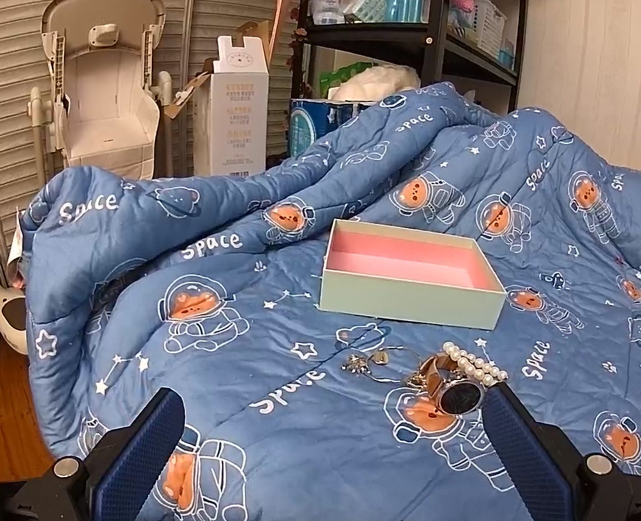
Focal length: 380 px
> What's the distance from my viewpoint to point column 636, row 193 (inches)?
20.8 in
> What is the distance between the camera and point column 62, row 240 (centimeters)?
32.2 cm
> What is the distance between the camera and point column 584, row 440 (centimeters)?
23.6 cm
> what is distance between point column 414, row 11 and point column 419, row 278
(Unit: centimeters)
76.4 cm
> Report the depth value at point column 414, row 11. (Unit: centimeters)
80.5 cm
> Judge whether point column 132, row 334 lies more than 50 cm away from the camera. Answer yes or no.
no
